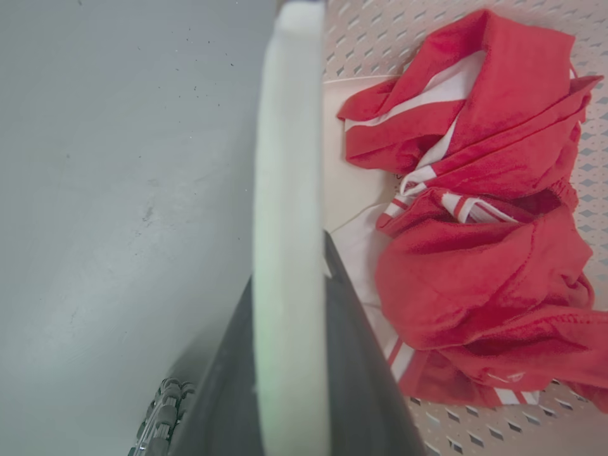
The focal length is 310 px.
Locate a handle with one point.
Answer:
(287, 126)

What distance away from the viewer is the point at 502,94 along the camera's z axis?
19.4cm

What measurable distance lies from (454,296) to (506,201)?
8.6cm

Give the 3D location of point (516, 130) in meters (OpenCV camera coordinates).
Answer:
(0.142, -0.065, 0.201)

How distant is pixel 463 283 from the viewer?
7.64 inches

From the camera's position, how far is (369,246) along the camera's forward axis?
257 mm

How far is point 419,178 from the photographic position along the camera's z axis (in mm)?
227

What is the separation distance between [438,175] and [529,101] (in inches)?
2.92

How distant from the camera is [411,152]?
24.1 centimetres

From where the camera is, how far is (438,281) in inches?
7.73

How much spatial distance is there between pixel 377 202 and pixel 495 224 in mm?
94

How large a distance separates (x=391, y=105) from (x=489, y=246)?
0.129 m

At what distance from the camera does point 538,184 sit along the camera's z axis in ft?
0.680

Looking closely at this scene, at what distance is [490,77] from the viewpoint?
0.187 metres

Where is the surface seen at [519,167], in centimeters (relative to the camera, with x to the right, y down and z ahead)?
(14.6, -4.1, 20.4)
